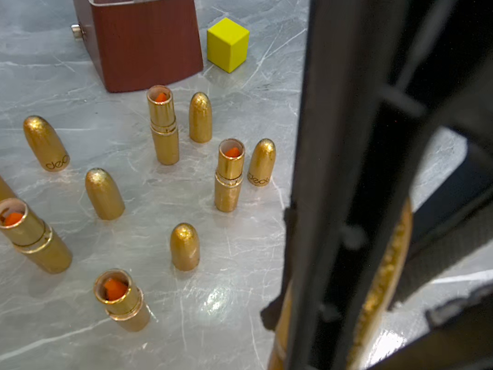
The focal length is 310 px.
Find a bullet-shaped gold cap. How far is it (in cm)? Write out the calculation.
Pixel: (101, 187)
Edges: (91, 169), (116, 218)
Span in pixels = sqrt((116 - 91)^2 + (218 - 169)^2) = 55 px
Real span ≈ 3.8 cm
Depth = focal length * real span / span in pixels = 310 * 3.8 / 55 = 21.4 cm
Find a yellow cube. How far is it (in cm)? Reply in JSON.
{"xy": [227, 35], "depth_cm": 29.0}
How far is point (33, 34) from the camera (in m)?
0.29
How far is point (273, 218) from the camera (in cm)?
24.4
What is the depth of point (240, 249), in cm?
22.7
